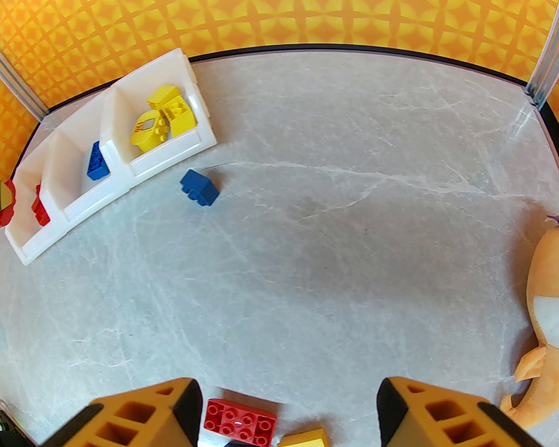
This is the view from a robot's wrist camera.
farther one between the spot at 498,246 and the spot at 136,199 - The spot at 136,199
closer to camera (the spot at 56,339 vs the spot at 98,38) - The spot at 56,339
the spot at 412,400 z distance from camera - 7.1 centimeters
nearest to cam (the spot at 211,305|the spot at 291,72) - The spot at 211,305
